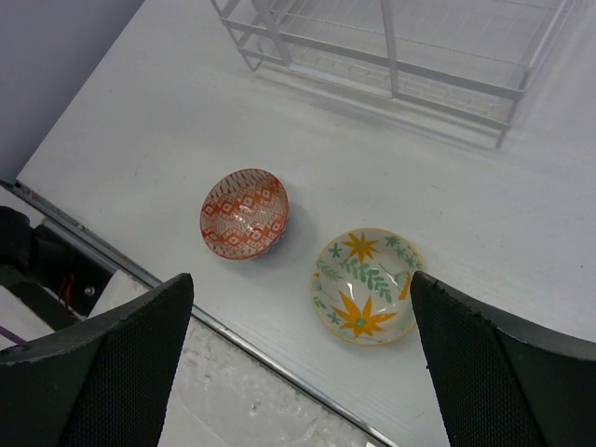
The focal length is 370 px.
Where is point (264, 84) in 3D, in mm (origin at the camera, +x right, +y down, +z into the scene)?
(-64, -228, 573)

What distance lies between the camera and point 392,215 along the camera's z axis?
44.2 cm

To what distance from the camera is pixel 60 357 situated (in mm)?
70

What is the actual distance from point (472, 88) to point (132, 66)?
2.034 ft

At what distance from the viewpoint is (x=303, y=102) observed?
0.539 m

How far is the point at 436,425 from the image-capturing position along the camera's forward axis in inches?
14.08

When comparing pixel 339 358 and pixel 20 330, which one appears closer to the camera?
pixel 339 358

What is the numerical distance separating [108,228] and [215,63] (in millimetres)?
327

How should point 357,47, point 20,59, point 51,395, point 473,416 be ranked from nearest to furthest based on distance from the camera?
point 51,395 < point 473,416 < point 357,47 < point 20,59

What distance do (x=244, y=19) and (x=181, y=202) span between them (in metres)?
0.350

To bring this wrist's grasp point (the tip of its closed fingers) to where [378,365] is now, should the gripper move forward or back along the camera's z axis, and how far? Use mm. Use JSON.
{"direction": "forward", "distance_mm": 242}

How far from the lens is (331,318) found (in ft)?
1.242

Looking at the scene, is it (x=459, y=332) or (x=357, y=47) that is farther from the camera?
(x=357, y=47)

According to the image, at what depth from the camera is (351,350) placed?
1.329 feet

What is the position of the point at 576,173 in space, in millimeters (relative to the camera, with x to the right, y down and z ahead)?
(296, -61, 394)

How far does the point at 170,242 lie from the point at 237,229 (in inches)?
4.56

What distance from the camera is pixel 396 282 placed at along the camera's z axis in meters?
0.404

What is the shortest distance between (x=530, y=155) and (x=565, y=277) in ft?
0.469

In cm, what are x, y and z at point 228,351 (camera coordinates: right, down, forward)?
(-9.3, 14.7, 44.1)

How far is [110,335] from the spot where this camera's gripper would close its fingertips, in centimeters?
7.8

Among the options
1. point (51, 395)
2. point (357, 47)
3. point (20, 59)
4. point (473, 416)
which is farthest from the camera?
point (20, 59)

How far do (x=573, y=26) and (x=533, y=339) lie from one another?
53.8 centimetres

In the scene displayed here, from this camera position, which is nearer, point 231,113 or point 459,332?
point 459,332

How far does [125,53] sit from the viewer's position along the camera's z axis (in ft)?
2.342

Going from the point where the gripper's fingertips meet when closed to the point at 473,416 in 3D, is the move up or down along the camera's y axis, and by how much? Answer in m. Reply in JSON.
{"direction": "down", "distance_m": 0.032}

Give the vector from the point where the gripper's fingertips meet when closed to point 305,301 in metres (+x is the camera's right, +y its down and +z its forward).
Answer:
(0.002, 0.068, 0.290)

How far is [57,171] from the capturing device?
0.659 m
